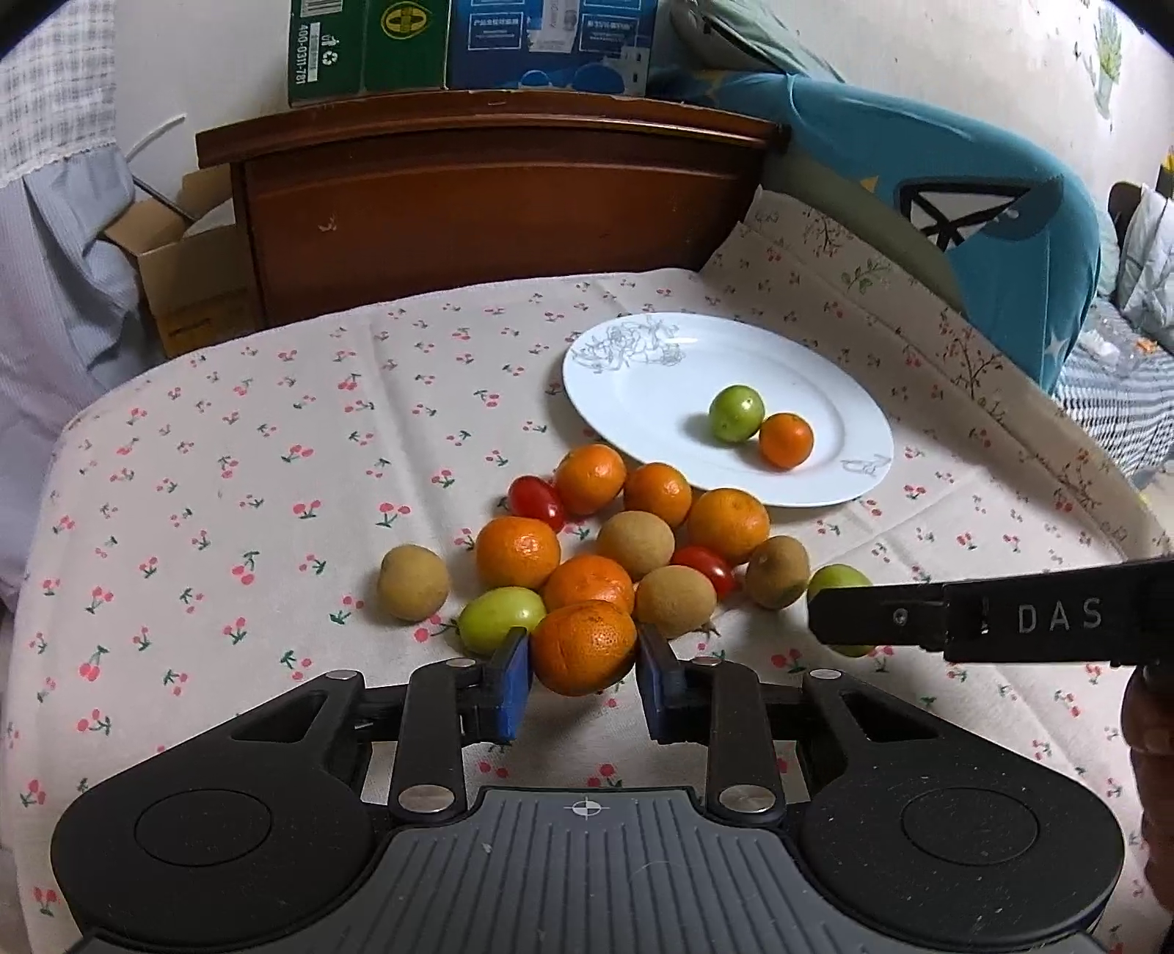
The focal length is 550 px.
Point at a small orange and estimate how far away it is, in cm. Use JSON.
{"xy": [585, 643], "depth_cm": 13.8}
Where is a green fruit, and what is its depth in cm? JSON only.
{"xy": [486, 621], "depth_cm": 18.1}
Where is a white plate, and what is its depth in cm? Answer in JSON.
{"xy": [642, 379], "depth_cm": 33.0}
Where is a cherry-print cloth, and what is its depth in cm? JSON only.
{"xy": [226, 505], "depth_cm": 22.7}
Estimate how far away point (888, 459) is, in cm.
28.1
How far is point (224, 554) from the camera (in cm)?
20.7
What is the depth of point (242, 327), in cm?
47.5
